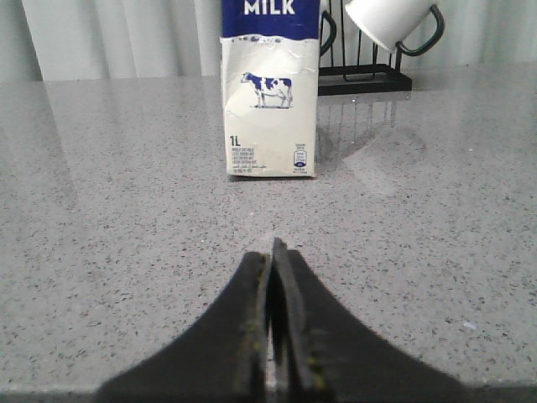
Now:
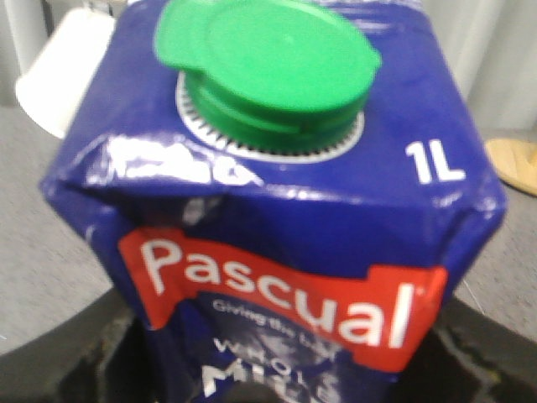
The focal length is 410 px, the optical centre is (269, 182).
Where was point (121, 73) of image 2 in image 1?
out of view
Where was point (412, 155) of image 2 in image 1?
out of view
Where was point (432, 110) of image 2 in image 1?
out of view
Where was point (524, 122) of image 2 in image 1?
out of view
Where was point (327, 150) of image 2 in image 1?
out of view
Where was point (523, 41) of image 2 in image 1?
out of view
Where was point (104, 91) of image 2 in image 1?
out of view
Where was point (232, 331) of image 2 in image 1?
out of view
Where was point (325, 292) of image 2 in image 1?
out of view
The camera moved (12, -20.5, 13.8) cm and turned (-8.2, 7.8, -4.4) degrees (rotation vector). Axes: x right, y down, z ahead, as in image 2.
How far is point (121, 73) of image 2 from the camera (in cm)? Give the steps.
In image 1: out of view, so can't triangulate
Depth by eye ≈ 6.9 cm
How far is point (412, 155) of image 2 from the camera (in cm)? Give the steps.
In image 1: out of view, so can't triangulate
Depth by eye ≈ 5.8 cm
